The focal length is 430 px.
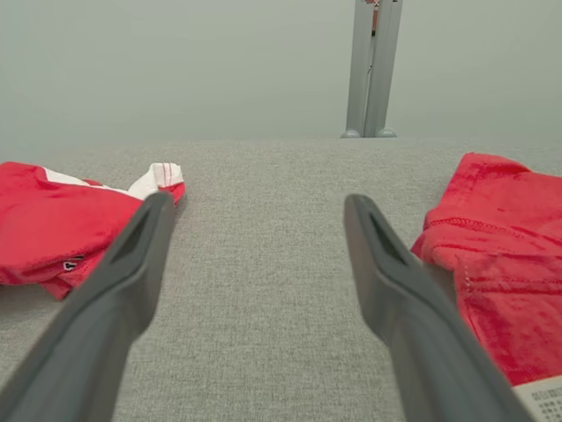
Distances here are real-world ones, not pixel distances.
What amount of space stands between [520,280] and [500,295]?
1.2cm

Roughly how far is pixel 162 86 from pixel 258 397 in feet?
2.11

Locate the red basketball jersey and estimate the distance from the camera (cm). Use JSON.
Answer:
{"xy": [528, 305], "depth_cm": 19.7}

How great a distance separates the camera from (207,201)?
0.36 meters

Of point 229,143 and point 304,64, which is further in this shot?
point 304,64

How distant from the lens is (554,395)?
0.568ft

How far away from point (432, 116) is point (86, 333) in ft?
2.73

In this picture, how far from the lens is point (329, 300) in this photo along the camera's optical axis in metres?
0.27

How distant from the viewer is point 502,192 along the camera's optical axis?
0.33 meters

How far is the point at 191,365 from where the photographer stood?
23.3cm

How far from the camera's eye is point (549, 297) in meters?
0.20

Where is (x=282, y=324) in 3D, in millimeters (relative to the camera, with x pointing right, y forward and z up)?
(1, 255, -65)

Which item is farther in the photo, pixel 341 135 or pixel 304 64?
pixel 341 135

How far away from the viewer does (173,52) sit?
2.338ft

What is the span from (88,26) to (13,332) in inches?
23.40

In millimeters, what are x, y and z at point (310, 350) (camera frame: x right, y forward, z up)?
(15, 241, -76)

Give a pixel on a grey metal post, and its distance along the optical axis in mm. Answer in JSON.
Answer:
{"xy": [378, 14], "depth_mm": 710}

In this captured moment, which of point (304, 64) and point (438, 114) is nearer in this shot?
point (304, 64)

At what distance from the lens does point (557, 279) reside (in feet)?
0.66
